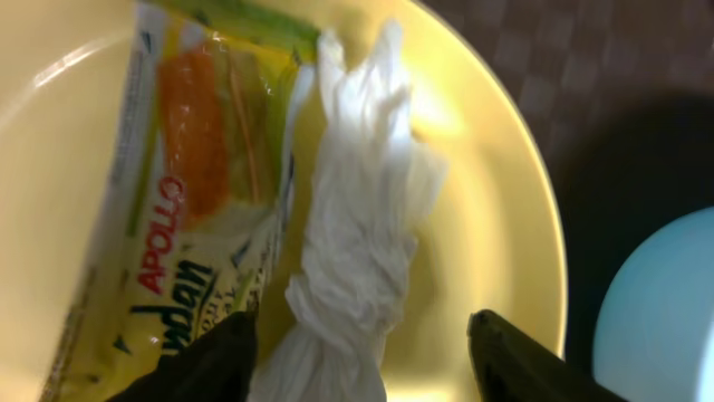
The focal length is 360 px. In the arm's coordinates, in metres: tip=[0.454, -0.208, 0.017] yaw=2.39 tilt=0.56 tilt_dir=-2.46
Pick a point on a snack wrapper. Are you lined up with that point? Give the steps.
Snack wrapper: pixel (182, 258)
Going straight down, the gripper lands at: (356, 330)
Error right in the image ≈ -0.048 m
Error up in the image ≈ 0.018 m
Image right, in the arm's axes = (cos(yaw), sin(yaw)) = (cos(2.39), sin(2.39)) = (-0.731, 0.683)
Image up, in the arm's axes = (-sin(yaw), cos(yaw)) = (-0.683, -0.731)
Move = error right × image right + error up × image up = -0.048 × (-0.731, 0.683) + 0.018 × (-0.683, -0.731) = (0.023, -0.046) m
Target = tip + move = (0.454, -0.208) + (0.023, -0.046) = (0.477, -0.254) m
Distance to move = √(0.023² + (-0.046)²) = 0.051 m
Lined up (within 0.02 m)? 0.051 ≥ 0.02, so no
